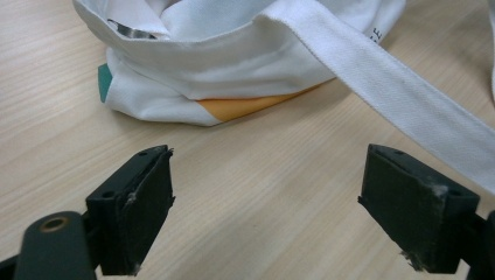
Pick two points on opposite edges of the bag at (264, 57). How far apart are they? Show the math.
Physical size ≈ 19.9 cm
Edge pixels: (84, 20), (446, 96)
Size in the image = √((446 - 84)² + (96 - 20)²) = 370 px
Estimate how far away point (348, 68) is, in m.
0.128
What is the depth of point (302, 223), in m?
0.145
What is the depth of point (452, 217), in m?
0.064
